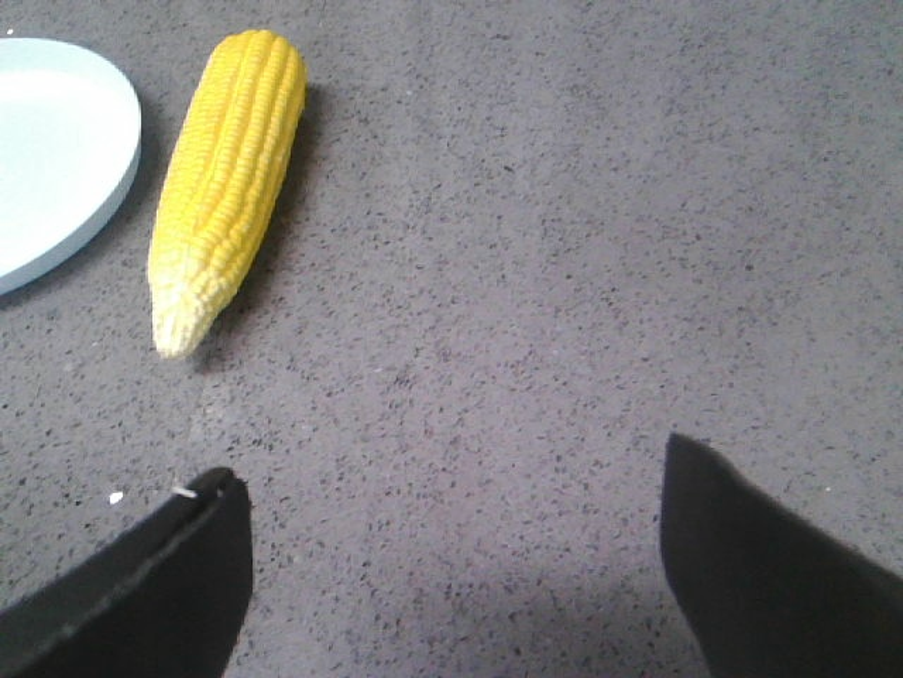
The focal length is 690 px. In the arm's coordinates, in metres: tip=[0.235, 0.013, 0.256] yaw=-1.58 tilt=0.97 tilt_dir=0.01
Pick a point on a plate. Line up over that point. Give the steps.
Plate: pixel (71, 112)
Where the gripper would land: (482, 667)
Offset right in the image ≈ -0.215 m
Offset up in the image ≈ 0.278 m
Image right, in the arm's axes = (cos(yaw), sin(yaw)) = (cos(-1.58), sin(-1.58)) = (-0.009, -1.000)
Image up, in the arm's axes = (-sin(yaw), cos(yaw)) = (1.000, -0.009)
Move = offset right × image right + offset up × image up = -0.215 × (-0.009, -1.000) + 0.278 × (1.000, -0.009) = (0.280, 0.212) m
Goal = tip + move = (0.235, 0.013) + (0.280, 0.212) = (0.515, 0.225) m
Distance to move = √(0.280² + 0.212²) = 0.351 m
Already lined up (within 0.02 m)? 0.351 ≥ 0.02, so no
